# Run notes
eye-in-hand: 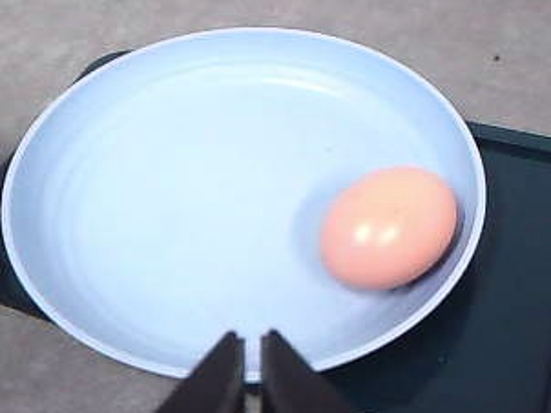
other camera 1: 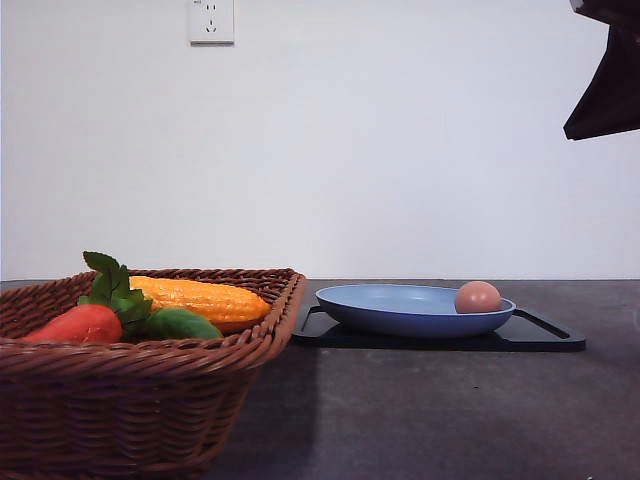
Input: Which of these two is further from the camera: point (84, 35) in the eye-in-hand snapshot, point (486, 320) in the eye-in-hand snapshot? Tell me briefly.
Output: Probably point (84, 35) in the eye-in-hand snapshot.
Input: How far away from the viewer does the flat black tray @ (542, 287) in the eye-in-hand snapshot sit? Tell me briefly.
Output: Around 330 millimetres.
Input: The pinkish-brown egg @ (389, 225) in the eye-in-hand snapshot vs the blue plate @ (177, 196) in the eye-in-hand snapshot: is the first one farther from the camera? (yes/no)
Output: no
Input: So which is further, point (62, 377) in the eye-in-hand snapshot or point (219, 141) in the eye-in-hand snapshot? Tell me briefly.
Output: Point (219, 141) in the eye-in-hand snapshot sits farther back.
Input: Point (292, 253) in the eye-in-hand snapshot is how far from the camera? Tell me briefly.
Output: Close to 342 millimetres.
